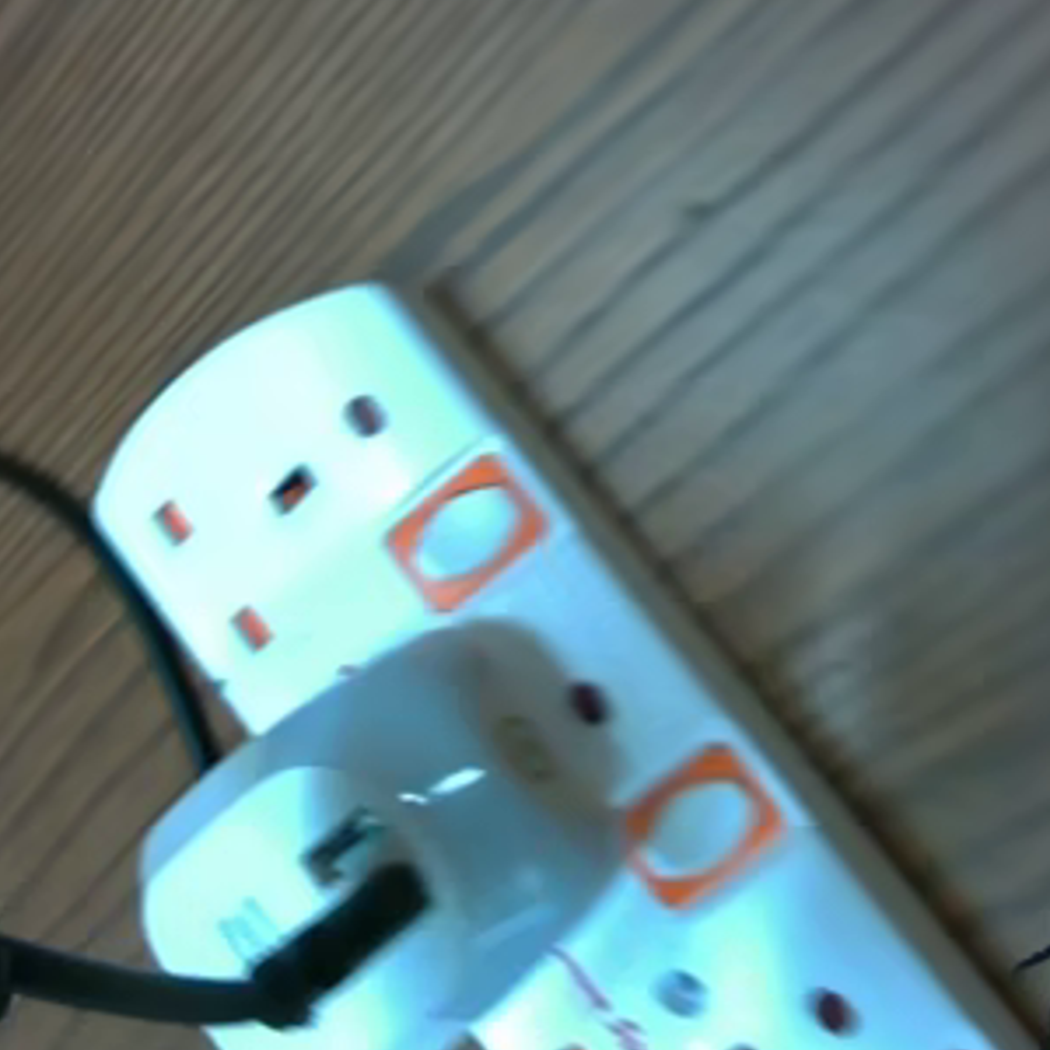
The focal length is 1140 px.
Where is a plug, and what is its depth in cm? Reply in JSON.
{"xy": [400, 775], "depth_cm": 13.9}
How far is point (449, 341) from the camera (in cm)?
18.1
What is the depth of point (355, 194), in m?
0.195
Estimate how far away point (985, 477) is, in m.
0.163
